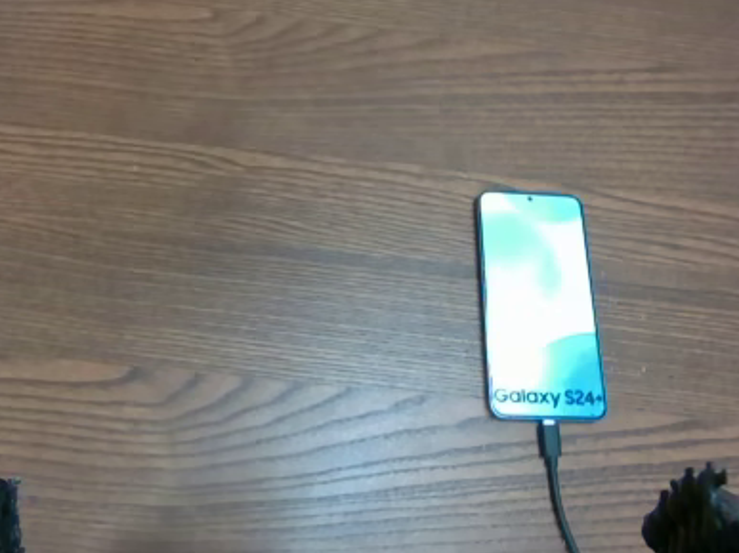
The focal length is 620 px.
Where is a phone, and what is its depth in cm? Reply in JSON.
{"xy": [539, 319], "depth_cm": 40.5}
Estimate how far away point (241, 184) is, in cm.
42.8
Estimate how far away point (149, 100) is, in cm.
44.5
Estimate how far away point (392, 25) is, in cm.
48.4
